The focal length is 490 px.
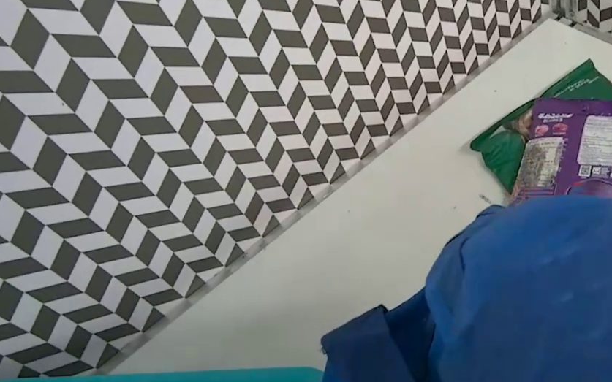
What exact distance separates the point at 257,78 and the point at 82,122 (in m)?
0.153

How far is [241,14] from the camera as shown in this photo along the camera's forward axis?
516 mm

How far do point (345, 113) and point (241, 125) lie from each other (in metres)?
0.128

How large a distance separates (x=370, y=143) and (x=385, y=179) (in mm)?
71

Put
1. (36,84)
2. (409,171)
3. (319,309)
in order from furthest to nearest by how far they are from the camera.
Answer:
(409,171), (319,309), (36,84)

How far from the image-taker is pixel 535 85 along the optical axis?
2.034ft

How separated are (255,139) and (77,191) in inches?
6.44

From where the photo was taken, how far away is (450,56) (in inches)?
26.10

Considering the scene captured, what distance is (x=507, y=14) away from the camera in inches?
26.36

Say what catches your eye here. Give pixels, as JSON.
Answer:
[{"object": "blue cap", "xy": [575, 323]}]

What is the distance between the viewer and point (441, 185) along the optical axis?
1.900ft

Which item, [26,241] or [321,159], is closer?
[26,241]

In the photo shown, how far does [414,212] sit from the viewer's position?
1.871ft

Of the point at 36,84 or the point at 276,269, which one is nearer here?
the point at 36,84

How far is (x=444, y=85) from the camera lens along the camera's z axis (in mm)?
683

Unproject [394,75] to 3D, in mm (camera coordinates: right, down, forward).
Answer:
(118, -140, 637)

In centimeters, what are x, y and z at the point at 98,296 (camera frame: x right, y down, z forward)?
(-19.5, 10.1, 61.1)

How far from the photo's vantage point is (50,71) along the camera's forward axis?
18.98 inches
